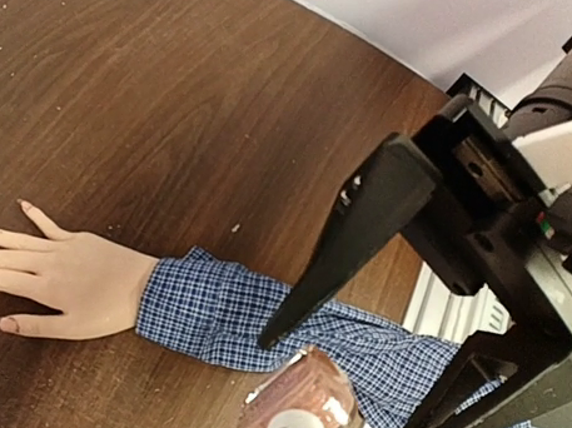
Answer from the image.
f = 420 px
<question>Give the 3D distance separating the surface at (426, 6) and the surface at (4, 153). Measure in meters.</question>
<answer>0.560 m</answer>
<question>depth from camera for the surface at (313, 426)
Measure in meters.</question>
<answer>0.097 m</answer>
<question>Please report the distance between the lens and the surface at (382, 91). Measure in meters.</question>
<answer>0.531 m</answer>
